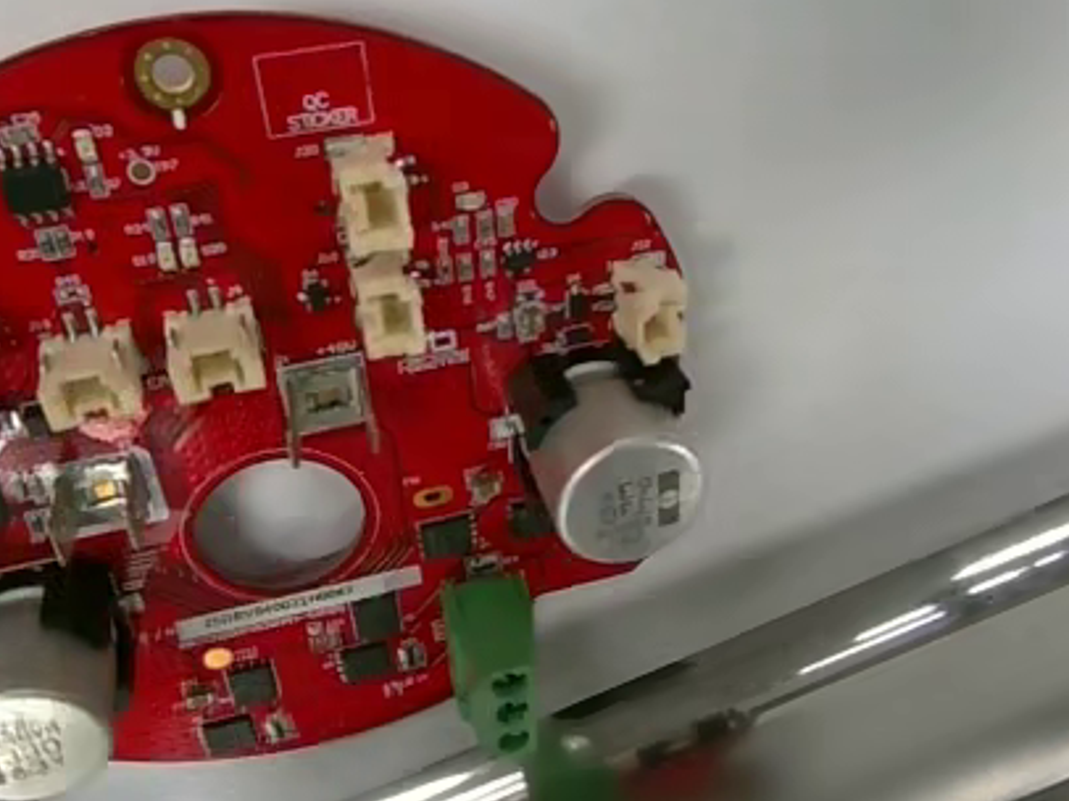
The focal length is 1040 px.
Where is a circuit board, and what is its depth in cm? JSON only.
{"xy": [154, 270], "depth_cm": 9.3}
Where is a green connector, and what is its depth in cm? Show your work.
Pixel: (488, 633)
Opposite edges: (484, 577), (499, 755)
Size in pixels = sqrt((499 - 484)**2 + (755 - 577)**2) = 179 px
Physical size ~ 2.0 cm
Distance = focal length * physical size / size in pixels = 1040 * 2.0 / 179 = 11.6 cm
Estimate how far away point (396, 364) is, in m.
0.10
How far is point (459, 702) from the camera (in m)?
0.12
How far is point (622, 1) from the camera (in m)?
0.10
